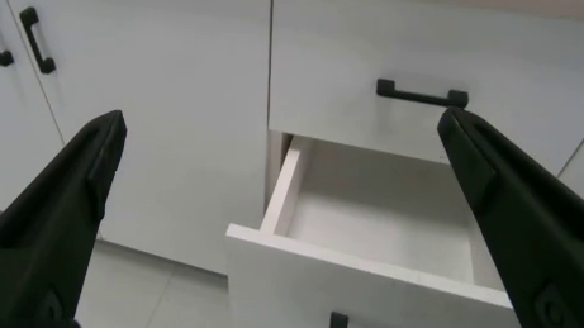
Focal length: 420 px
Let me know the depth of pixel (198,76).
about 55.5 centimeters
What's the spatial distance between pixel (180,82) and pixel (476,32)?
about 36.9 centimeters
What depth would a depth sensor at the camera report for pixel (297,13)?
about 46.9 centimeters
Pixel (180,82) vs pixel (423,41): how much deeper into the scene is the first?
about 10.4 centimeters
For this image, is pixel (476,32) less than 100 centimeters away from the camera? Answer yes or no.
yes
